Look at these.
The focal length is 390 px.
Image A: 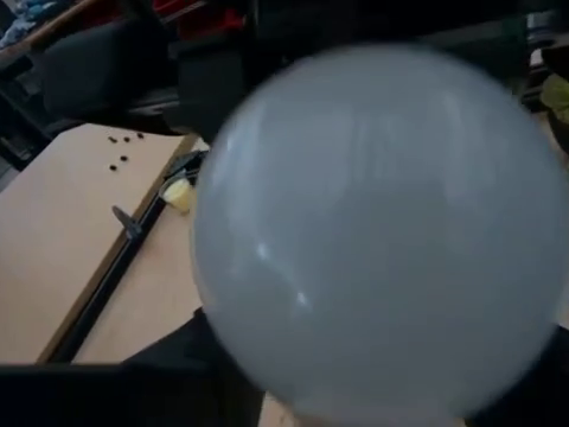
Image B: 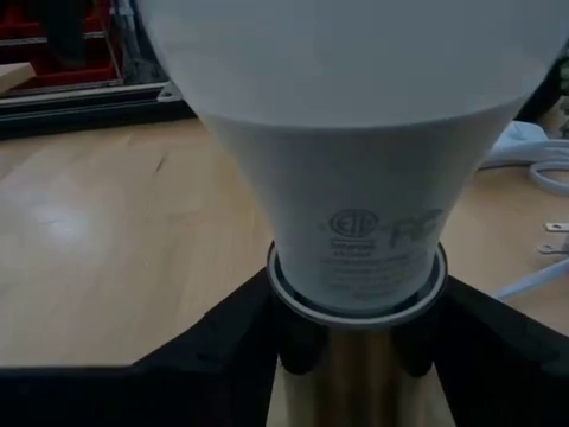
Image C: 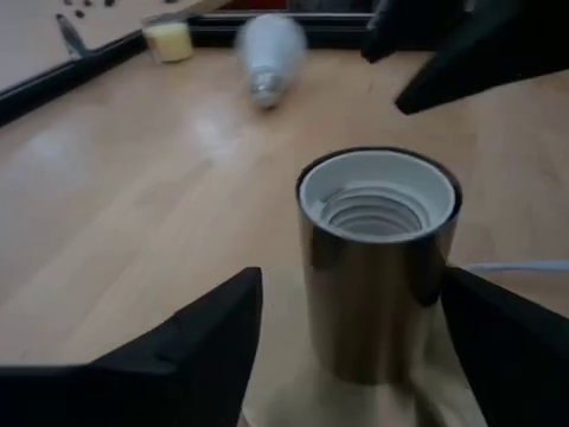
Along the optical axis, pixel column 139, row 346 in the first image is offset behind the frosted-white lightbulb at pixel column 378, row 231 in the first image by 41.1 cm.
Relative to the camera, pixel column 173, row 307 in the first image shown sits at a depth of 49.3 cm.
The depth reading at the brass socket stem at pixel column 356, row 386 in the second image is 7.9 cm.
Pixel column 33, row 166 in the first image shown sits 123.2 cm from the camera.
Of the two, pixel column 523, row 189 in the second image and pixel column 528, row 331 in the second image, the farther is pixel column 523, row 189 in the second image.
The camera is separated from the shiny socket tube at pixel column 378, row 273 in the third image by 9.2 cm.
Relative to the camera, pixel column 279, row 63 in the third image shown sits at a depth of 32.6 cm.
